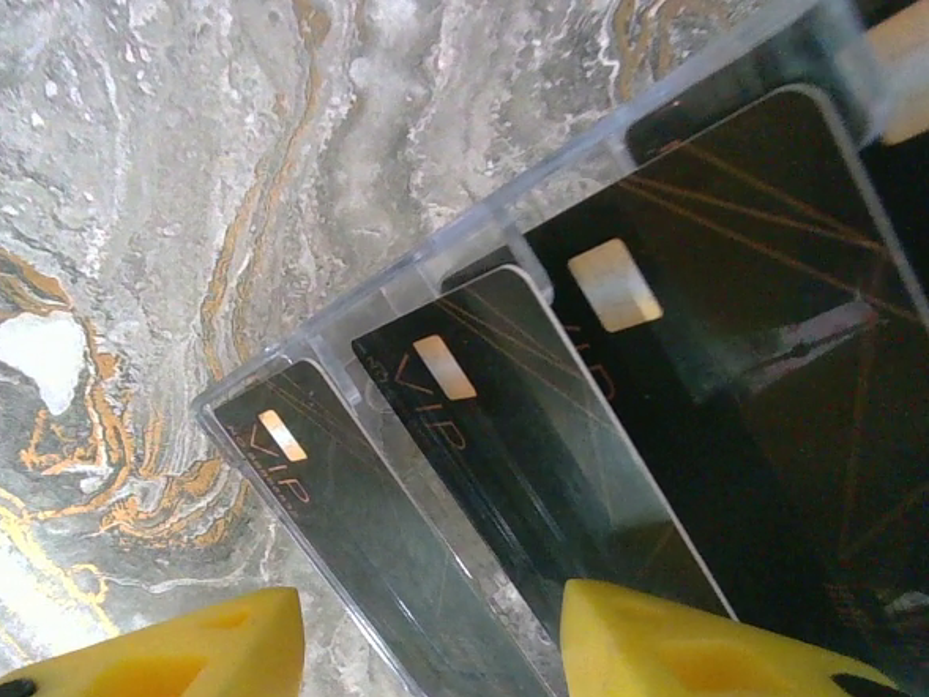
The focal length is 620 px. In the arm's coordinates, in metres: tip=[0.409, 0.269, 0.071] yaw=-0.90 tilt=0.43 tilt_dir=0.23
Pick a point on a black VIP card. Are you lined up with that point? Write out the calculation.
Black VIP card: at (346, 519)
Spot straight below the gripper: (420, 585)
Error right in the image ~ -0.011 m
Error up in the image ~ 0.009 m
Image right, in the arm's axes = (cos(yaw), sin(yaw)) = (cos(-0.90), sin(-0.90)) = (0.622, -0.783)
Image up, in the arm's axes = (-sin(yaw), cos(yaw)) = (0.783, 0.622)
Move = error right * image right + error up * image up = -0.011 * (0.622, -0.783) + 0.009 * (0.783, 0.622) = (0.000, 0.014) m
Goal = tip + move = (0.409, 0.269) + (0.000, 0.014) = (0.409, 0.283) m
Length of the move = sqrt(0.000**2 + 0.014**2) = 0.014 m
Lined up (within 0.02 m)? 0.014 < 0.02, so yes
